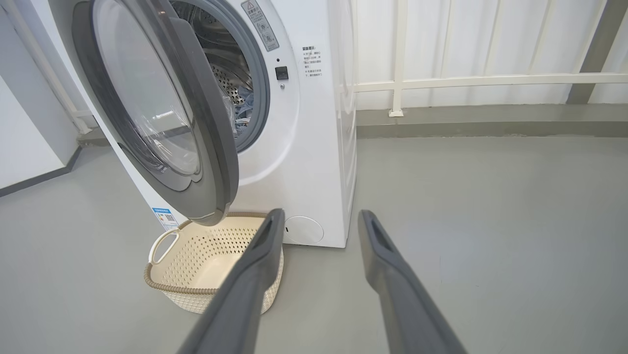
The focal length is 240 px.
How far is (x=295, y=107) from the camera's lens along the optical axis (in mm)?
461

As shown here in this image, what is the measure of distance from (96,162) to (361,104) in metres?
1.636

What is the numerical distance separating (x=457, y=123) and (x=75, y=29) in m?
1.280

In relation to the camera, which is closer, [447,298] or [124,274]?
[447,298]

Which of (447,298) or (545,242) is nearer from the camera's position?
(447,298)

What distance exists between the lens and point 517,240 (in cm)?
59.6

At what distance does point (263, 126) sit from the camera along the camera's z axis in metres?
0.501

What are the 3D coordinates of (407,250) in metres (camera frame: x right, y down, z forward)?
(0.243, 0.191, 0.620)

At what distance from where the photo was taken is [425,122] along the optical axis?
3.672 ft

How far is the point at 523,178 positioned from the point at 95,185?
6.134 ft

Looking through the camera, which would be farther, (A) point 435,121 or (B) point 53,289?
(A) point 435,121

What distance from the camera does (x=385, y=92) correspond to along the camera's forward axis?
1219 mm

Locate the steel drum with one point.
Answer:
[223, 76]

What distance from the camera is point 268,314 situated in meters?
0.518

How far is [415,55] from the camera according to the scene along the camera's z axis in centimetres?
109.7

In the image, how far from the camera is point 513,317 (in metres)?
0.444

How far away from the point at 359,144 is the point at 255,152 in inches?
29.01

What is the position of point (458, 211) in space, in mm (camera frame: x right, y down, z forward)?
(435, 107, 718)
